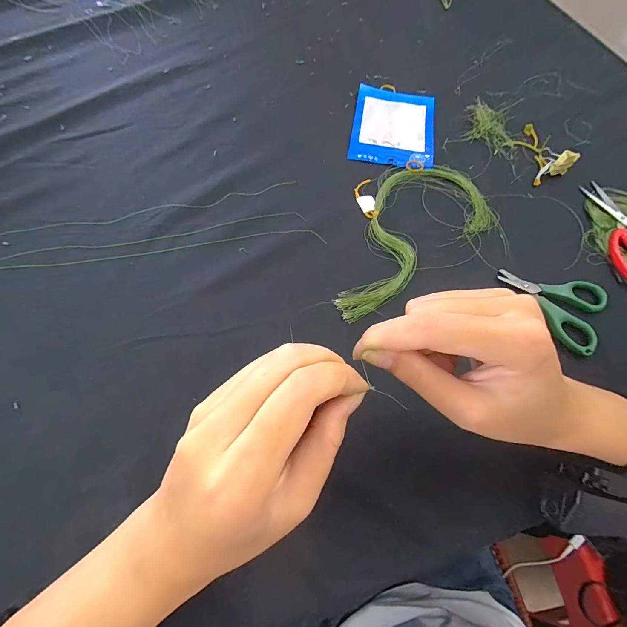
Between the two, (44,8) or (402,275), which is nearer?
(402,275)

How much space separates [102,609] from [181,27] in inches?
25.15

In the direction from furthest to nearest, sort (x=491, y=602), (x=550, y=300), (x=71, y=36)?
(x=71, y=36)
(x=491, y=602)
(x=550, y=300)

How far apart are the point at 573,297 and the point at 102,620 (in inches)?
15.77

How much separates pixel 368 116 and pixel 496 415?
1.287 feet

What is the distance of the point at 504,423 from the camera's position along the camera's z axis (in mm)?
143

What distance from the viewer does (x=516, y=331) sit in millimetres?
133

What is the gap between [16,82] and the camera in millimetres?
390

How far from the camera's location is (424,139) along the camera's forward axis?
392 mm

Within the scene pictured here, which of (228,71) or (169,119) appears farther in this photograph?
(228,71)

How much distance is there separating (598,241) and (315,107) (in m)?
0.359

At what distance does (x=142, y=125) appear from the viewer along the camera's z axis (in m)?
0.362

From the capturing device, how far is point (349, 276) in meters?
0.301

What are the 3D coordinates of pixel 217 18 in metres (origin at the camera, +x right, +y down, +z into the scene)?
(-0.144, -0.445, 0.473)

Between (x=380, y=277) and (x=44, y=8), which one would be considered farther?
(x=44, y=8)

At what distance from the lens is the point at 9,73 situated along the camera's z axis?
39.4 cm

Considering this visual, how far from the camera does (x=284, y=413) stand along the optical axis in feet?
0.366

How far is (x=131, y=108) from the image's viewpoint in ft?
1.235

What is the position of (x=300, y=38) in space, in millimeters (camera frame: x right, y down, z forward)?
(-20, -409, 466)

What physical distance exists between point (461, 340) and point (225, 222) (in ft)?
0.854

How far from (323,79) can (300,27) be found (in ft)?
0.417

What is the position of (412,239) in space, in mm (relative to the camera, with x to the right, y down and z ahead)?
(102, -76, 323)

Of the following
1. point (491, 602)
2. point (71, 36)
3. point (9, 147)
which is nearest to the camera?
point (9, 147)
